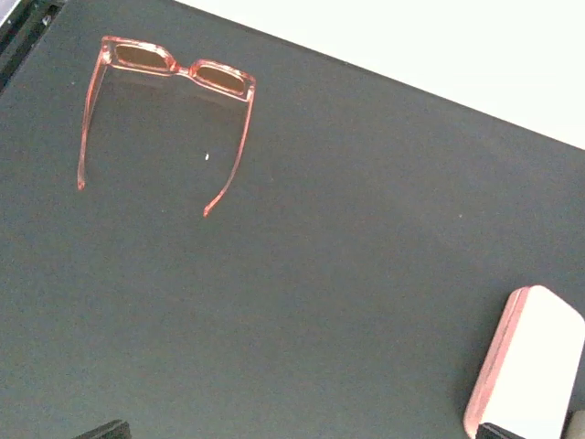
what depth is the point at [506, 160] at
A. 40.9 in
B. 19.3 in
B
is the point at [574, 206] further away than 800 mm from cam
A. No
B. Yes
A
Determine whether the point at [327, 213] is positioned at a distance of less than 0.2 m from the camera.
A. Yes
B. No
B
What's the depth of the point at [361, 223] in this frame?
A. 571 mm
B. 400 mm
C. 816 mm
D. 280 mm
B
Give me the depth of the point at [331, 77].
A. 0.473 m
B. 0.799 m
A
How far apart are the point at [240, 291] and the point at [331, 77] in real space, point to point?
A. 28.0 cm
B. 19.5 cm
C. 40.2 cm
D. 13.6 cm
A
